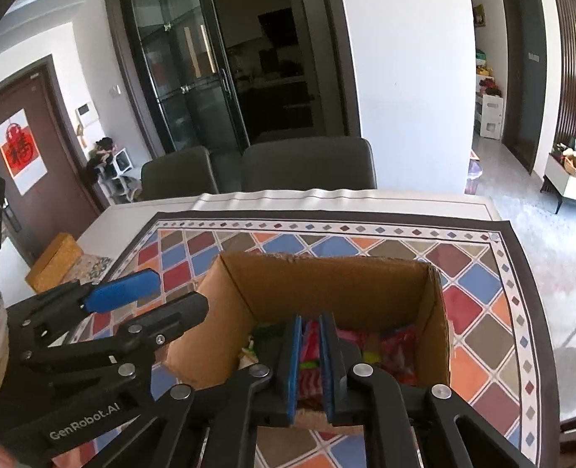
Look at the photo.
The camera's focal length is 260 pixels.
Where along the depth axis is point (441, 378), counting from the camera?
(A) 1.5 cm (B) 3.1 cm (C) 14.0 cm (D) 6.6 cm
(C)
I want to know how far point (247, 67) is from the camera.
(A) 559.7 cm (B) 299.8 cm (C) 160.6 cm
(B)
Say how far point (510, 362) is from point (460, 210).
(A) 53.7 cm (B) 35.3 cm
(B)
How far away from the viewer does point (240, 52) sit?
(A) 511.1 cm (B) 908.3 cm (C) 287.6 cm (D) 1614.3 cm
(C)
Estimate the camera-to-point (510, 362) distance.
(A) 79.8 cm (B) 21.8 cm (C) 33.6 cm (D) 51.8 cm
(B)
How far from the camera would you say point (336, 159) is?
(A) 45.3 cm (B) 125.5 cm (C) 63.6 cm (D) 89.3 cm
(C)
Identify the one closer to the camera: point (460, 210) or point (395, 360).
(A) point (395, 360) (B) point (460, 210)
(A)
